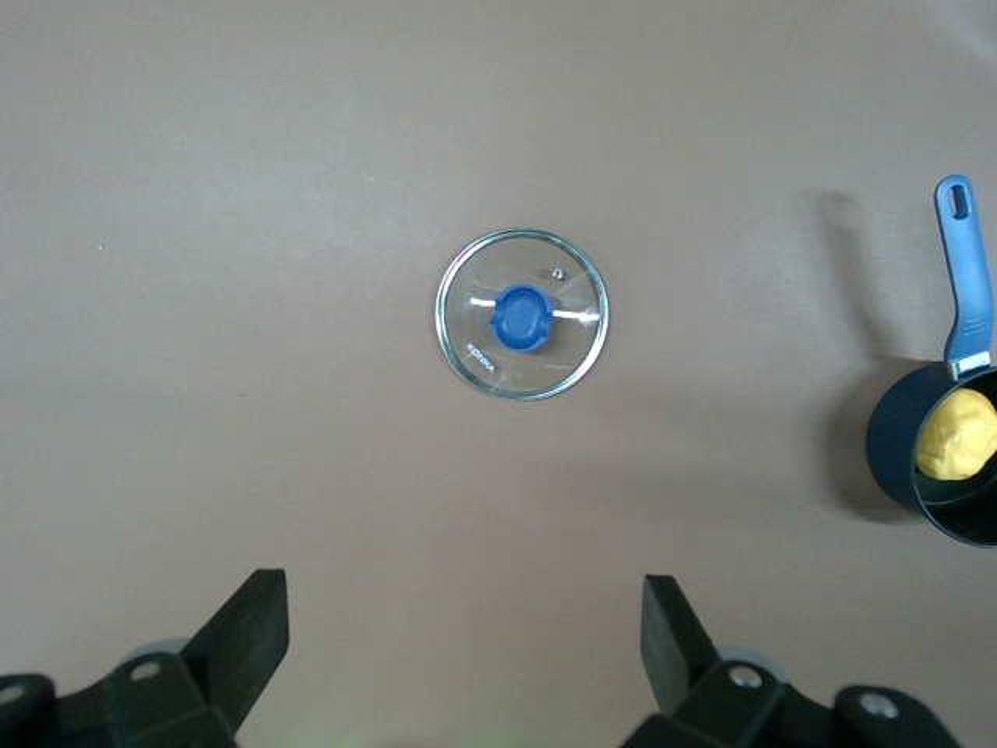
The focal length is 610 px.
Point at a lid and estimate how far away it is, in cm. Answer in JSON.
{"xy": [521, 299], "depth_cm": 55.5}
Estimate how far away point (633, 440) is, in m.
0.628
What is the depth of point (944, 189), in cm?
49.9
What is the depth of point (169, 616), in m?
0.661
